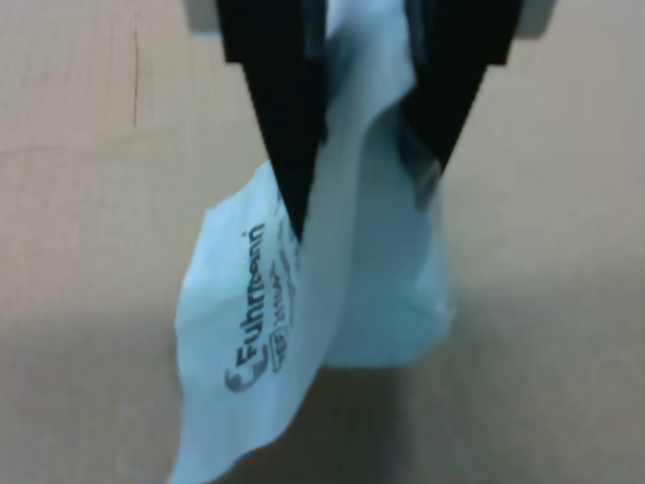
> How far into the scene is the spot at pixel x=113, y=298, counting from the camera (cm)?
15.2 centimeters.
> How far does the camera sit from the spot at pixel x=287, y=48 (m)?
0.091 meters.
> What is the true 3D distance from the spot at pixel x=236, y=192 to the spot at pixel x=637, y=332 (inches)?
3.8 inches.
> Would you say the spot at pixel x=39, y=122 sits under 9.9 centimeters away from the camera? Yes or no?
No.
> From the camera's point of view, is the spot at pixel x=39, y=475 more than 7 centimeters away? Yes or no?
Yes.
